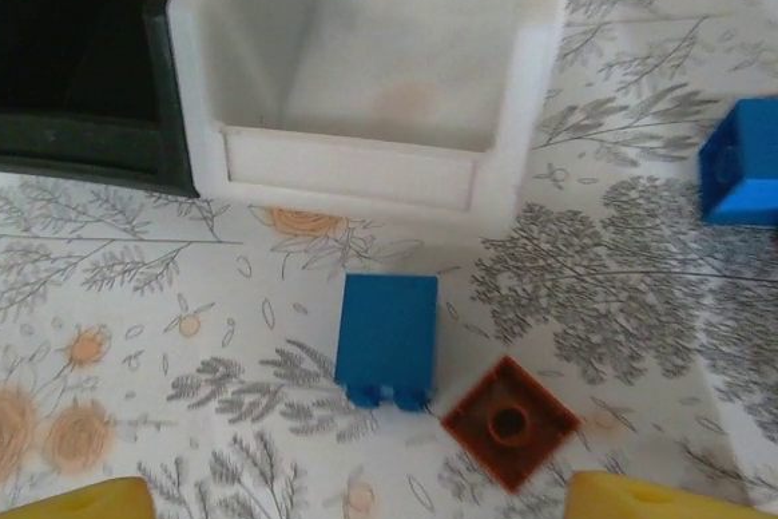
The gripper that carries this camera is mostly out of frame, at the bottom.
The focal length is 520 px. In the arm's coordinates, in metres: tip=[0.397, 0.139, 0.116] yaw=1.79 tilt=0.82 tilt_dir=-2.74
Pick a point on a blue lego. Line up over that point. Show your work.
Blue lego: pixel (386, 335)
Where the gripper would land: (411, 501)
Error right in the image ≈ -0.003 m
Error up in the image ≈ 0.052 m
Image right, in the arm's axes = (cos(yaw), sin(yaw)) = (cos(1.79), sin(1.79)) = (-0.217, 0.976)
Image up, in the arm's axes = (-sin(yaw), cos(yaw)) = (-0.976, -0.217)
Move = error right × image right + error up × image up = -0.003 × (-0.217, 0.976) + 0.052 × (-0.976, -0.217) = (-0.050, -0.014) m
New position = tip + move = (0.397, 0.139) + (-0.050, -0.014) = (0.347, 0.125) m
Length of the move = √((-0.050)² + (-0.014)²) = 0.052 m
Lined up already (within 0.02 m)? 0.052 ≥ 0.02, so no
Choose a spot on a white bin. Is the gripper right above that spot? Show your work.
White bin: pixel (384, 100)
Where the gripper would land: (411, 501)
Error right in the image ≈ -0.003 m
Error up in the image ≈ 0.170 m
Image right, in the arm's axes = (cos(yaw), sin(yaw)) = (cos(1.79), sin(1.79)) = (-0.217, 0.976)
Image up, in the arm's axes = (-sin(yaw), cos(yaw)) = (-0.976, -0.217)
Move = error right × image right + error up × image up = -0.003 × (-0.217, 0.976) + 0.170 × (-0.976, -0.217) = (-0.165, -0.040) m
New position = tip + move = (0.397, 0.139) + (-0.165, -0.040) = (0.232, 0.099) m
Length of the move = √((-0.165)² + (-0.040)²) = 0.170 m
Lined up (within 0.02 m)? 0.170 ≥ 0.02, so no
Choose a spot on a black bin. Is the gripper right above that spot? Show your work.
Black bin: pixel (51, 74)
Where the gripper would land: (411, 501)
Error right in the image ≈ -0.166 m
Error up in the image ≈ 0.201 m
Image right, in the arm's axes = (cos(yaw), sin(yaw)) = (cos(1.79), sin(1.79)) = (-0.217, 0.976)
Image up, in the arm's axes = (-sin(yaw), cos(yaw)) = (-0.976, -0.217)
Move = error right × image right + error up × image up = -0.166 × (-0.217, 0.976) + 0.201 × (-0.976, -0.217) = (-0.160, -0.206) m
New position = tip + move = (0.397, 0.139) + (-0.160, -0.206) = (0.237, -0.067) m
Length of the move = √((-0.160)² + (-0.206)²) = 0.261 m
Lined up (within 0.02 m)? 0.261 ≥ 0.02, so no
